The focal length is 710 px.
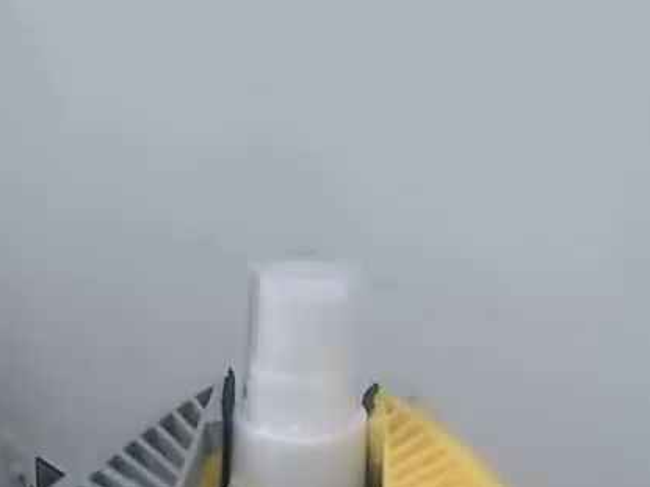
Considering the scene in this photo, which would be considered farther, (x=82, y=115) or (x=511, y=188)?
(x=82, y=115)

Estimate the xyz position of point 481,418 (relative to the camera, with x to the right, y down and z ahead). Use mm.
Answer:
(111, 124, 504)

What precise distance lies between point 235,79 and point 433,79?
6.78 inches

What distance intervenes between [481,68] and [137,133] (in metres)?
0.328

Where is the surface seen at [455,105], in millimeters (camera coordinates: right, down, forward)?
(85, -90, 472)

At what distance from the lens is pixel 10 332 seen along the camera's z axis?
2.704 feet

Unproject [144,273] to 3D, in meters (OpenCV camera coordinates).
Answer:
(-0.173, 0.029, 0.676)

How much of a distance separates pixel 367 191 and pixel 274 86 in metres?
0.112

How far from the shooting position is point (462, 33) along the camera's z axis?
1.510 feet

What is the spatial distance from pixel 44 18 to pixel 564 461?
59.9cm

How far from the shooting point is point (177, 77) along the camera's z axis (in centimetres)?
60.5

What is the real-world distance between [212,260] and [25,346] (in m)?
0.328

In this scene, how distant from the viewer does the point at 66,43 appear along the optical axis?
0.674 meters

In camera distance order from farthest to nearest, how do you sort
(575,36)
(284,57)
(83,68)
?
(83,68) → (284,57) → (575,36)

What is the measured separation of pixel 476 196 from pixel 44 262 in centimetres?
49.6

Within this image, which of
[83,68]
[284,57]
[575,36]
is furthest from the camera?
[83,68]

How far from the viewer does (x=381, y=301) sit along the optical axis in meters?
0.532

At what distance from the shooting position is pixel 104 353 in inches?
28.96

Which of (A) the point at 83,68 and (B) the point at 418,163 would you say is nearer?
(B) the point at 418,163

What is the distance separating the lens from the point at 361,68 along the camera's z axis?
50.6 cm

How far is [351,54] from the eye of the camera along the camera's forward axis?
1.667 feet

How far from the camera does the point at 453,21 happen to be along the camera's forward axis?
0.463 meters

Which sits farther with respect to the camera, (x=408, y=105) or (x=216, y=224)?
(x=216, y=224)
